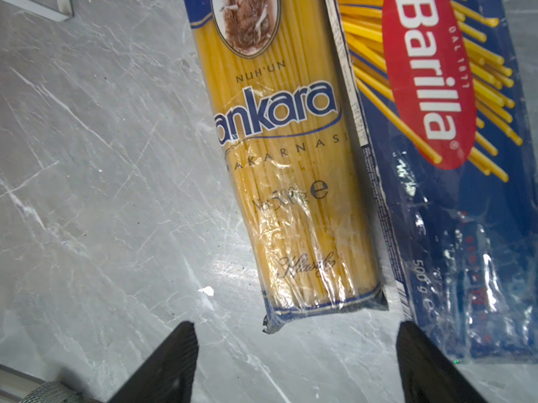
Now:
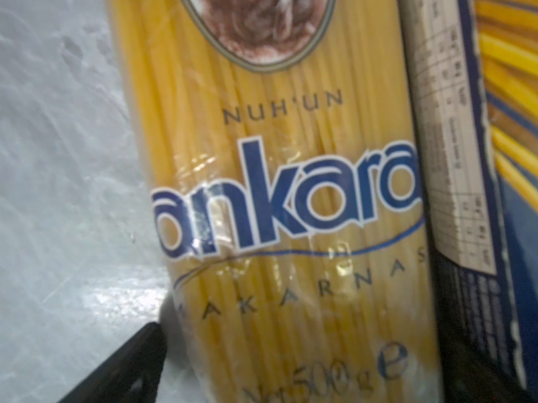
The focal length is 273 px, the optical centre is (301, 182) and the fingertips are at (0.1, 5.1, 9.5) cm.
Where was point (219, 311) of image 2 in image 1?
[241, 166]
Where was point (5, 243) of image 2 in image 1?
[164, 158]
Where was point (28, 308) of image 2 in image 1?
[174, 188]
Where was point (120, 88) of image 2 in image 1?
[203, 78]
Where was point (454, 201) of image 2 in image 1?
[352, 109]
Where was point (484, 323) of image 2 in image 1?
[370, 173]
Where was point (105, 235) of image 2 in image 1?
[202, 152]
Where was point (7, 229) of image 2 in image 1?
[165, 151]
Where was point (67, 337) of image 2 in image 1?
[190, 203]
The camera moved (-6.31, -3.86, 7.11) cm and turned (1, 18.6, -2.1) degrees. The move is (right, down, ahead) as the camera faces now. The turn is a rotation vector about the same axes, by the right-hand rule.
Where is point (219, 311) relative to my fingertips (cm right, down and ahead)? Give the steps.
In image 1: (241, 166)
Lens distortion: small, but non-square pixels can throw off triangulation
Depth by eye ~ 6.8 cm
Right of the camera ~ -2.1 cm
Down from the camera ~ 3.0 cm
Offset = (right, down, depth) - fingertips = (-2.1, 3.0, 6.8) - (0.1, 5.1, 9.5) = (-2.2, -2.1, -2.7) cm
Between the fingers? no
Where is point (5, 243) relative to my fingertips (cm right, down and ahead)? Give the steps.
In image 1: (164, 158)
Lens distortion: small
Without the rotation = (164, 158) rotated by (-1, -18.6, 2.1) degrees = (27, 149)
Disparity in y = 149 - 243 = -94 px
Pixels from centre = 149 - 182 = -33 px
Depth = (focal length * move down - pixels from centre * move ahead) / disparity = (273 * (-3.86) - (-33) * 7.11) / (-94) = (-1053.78 - (-234.63)) / (-94) = -819.15 / (-94) = 8.7 cm
Right of the camera = (x - centre x) * depth / focal length = (5 - 301) * 8.7 / 273 = -9.4 cm
Down from the camera = (y - centre y) * depth / focal length = (243 - 182) * 8.7 / 273 = 1.9 cm
Offset = (right, down, depth) - fingertips = (-9.4, 1.9, 8.7) - (0.1, 5.1, 9.5) = (-9.5, -3.2, -0.8) cm
Between the fingers? no
